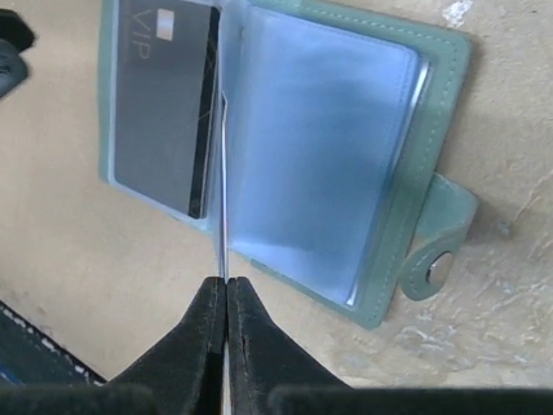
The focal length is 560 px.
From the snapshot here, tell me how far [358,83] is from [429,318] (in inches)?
3.29

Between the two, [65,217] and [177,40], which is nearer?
[177,40]

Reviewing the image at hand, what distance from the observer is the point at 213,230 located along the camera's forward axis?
23.9cm

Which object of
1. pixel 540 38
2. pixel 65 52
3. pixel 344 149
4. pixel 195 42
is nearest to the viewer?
pixel 540 38

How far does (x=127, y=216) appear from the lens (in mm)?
284

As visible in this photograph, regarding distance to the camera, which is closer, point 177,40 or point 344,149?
point 344,149

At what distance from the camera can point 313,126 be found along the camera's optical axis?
19.3 centimetres

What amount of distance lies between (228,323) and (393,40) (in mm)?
106

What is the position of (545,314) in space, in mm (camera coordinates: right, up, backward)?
(80, -32, -173)

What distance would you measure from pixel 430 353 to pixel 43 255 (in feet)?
0.83

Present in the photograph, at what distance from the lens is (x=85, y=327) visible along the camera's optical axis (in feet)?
1.11

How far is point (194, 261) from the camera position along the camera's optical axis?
0.859 ft

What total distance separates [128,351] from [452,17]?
24.5cm

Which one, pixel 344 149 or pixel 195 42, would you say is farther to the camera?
pixel 195 42

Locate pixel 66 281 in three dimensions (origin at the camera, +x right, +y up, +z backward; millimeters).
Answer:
(-131, -46, -339)

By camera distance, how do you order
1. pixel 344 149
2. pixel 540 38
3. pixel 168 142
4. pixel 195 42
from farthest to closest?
pixel 168 142 > pixel 195 42 > pixel 344 149 > pixel 540 38

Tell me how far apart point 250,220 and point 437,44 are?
0.09 metres

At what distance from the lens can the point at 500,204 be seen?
17.3cm

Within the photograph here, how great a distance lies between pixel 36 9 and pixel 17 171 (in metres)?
0.10

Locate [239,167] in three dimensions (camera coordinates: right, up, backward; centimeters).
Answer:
(-1.5, 1.5, -21.7)

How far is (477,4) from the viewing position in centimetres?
16.3

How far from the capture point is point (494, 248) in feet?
0.58

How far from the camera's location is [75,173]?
30.3 centimetres
